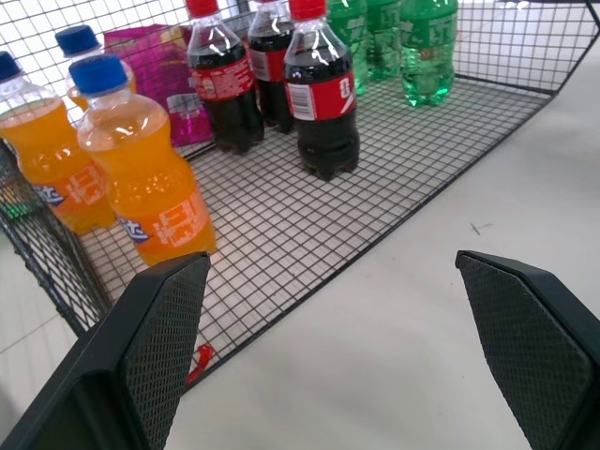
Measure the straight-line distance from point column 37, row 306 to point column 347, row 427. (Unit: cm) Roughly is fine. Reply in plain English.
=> Taking depth into account, point column 37, row 306 and point column 347, row 427 are 26cm apart.
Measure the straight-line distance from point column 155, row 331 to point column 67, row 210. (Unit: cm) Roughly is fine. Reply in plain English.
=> Taking depth into account, point column 155, row 331 and point column 67, row 210 are 32cm apart.
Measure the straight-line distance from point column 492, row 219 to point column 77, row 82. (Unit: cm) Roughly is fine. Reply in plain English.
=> Taking depth into account, point column 492, row 219 and point column 77, row 82 are 29cm apart.
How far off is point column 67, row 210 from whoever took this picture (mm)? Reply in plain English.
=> The estimated depth of point column 67, row 210 from the camera is 326mm.
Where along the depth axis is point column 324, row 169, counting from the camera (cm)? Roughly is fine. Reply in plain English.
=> Point column 324, row 169 lies at roughly 34cm from the camera.
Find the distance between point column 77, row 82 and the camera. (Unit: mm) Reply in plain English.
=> The distance from the camera to point column 77, row 82 is 206mm.
